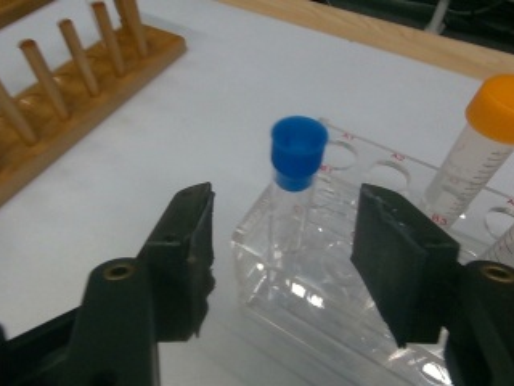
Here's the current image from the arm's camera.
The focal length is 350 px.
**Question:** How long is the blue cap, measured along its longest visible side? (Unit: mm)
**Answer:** 22 millimeters

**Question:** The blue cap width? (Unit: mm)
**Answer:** 14 millimeters

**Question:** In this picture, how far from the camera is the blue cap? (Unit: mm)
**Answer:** 100 millimeters

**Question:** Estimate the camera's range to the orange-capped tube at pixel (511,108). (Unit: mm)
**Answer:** 100 millimeters

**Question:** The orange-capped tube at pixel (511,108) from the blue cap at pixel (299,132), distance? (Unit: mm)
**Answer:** 62 millimeters

